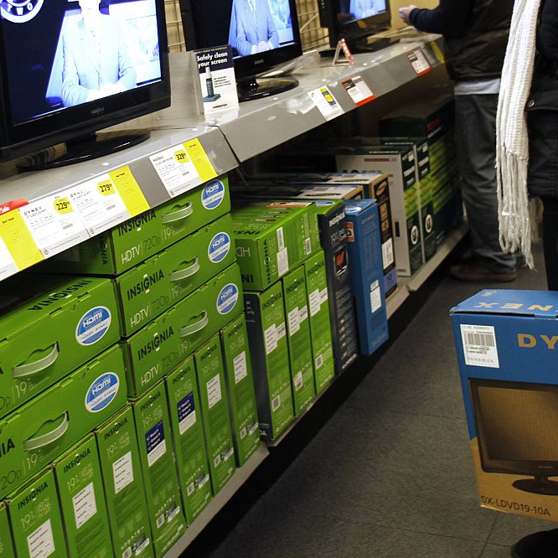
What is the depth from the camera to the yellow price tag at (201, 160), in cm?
191.9
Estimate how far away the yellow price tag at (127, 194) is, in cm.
168.8
